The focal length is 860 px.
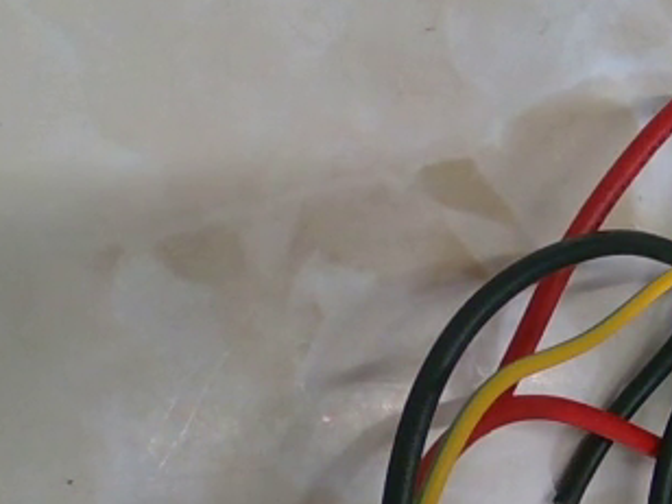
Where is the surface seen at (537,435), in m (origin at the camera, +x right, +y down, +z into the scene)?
(0.027, 0.025, 0.114)

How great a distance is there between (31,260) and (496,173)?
62 millimetres

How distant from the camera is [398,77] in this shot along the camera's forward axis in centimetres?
11.7

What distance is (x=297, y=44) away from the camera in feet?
0.37

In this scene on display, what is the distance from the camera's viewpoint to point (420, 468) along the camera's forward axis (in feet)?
0.31

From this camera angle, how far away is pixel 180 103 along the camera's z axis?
10.6cm

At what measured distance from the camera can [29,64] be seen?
0.10 meters

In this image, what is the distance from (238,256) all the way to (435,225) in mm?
27

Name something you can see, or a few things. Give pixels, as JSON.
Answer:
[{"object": "yellow-green cable", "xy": [570, 348]}, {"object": "black cable", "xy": [461, 339]}]

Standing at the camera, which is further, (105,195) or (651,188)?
(651,188)

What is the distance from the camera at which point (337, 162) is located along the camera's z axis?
0.366ft

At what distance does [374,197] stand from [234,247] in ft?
0.07

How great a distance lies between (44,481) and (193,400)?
18mm

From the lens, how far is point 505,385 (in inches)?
4.18

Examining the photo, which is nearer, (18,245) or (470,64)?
(18,245)

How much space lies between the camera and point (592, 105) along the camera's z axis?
12.9cm

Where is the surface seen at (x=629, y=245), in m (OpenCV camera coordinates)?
(0.041, -0.001, 0.117)

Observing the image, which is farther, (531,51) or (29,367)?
(531,51)
